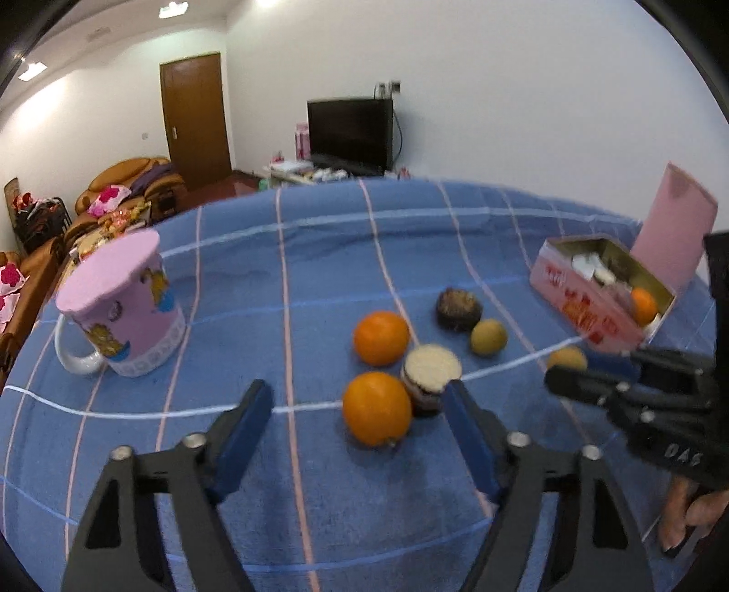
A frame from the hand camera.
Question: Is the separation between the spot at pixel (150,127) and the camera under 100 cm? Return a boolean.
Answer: False

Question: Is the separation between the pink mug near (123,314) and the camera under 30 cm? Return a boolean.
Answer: True

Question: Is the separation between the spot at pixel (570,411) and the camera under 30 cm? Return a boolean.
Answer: True

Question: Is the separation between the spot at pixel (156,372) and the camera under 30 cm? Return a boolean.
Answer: True

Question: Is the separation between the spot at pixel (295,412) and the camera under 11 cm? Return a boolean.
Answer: False

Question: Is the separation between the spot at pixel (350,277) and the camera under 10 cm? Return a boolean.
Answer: False

